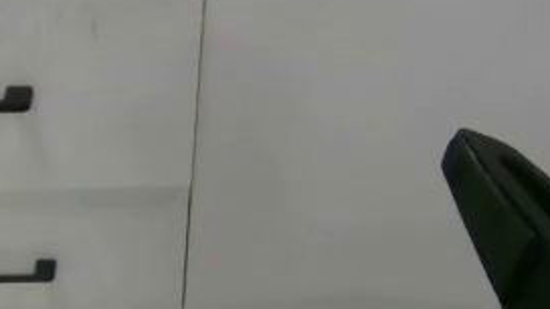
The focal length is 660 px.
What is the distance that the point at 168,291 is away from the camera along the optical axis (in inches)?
27.07

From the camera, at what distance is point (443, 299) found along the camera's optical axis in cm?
78.5

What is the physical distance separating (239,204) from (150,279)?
0.430ft

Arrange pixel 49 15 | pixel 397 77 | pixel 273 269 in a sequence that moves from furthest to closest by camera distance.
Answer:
pixel 273 269
pixel 397 77
pixel 49 15

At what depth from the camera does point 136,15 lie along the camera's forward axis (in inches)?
19.11

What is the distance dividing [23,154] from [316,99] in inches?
9.94

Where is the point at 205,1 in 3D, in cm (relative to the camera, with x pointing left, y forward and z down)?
(5.3, 49.6, -11.4)

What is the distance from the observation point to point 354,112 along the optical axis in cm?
59.0

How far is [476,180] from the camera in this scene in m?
0.126

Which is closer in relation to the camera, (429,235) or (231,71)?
(231,71)

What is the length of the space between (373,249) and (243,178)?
17.8cm

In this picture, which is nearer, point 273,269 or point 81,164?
point 81,164

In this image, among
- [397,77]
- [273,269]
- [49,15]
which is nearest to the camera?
[49,15]

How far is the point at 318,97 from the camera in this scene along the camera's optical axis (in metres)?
0.573

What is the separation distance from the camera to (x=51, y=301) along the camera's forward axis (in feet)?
2.165

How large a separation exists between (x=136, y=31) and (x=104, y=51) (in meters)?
0.030

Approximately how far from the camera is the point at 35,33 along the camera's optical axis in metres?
0.475

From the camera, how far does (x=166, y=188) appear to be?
597mm

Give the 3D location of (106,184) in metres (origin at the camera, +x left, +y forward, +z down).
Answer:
(0.152, 0.577, 0.027)

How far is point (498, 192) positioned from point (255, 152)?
18.80 inches

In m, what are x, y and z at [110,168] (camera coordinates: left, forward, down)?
(0.145, 0.567, 0.012)

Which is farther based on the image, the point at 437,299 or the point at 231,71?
the point at 437,299

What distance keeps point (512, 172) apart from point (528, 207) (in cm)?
1.0
